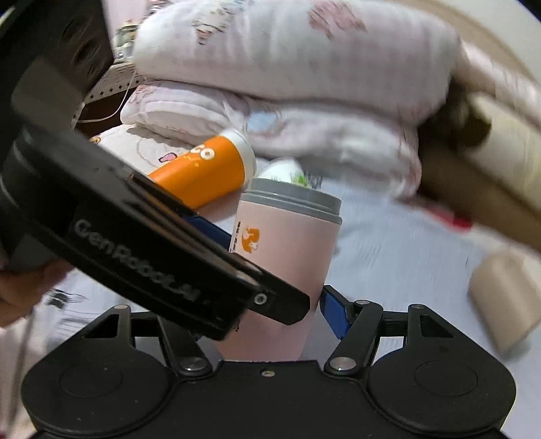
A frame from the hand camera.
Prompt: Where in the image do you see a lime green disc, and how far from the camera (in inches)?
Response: I'd need a view that shows the lime green disc, and this one doesn't.

